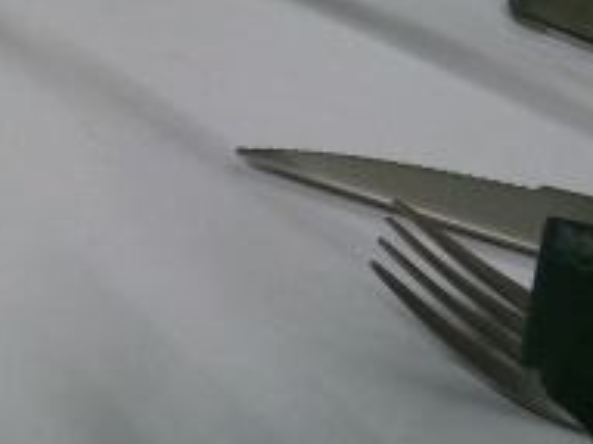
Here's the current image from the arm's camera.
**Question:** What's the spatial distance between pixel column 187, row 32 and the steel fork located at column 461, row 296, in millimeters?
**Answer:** 115

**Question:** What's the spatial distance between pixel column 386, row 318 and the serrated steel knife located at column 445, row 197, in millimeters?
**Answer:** 36

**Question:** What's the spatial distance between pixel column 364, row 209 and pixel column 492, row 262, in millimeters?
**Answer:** 30

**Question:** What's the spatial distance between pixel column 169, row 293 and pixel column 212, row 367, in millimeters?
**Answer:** 21

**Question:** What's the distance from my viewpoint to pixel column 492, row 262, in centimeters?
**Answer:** 15.6

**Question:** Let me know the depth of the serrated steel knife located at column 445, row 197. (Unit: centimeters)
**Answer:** 16.5

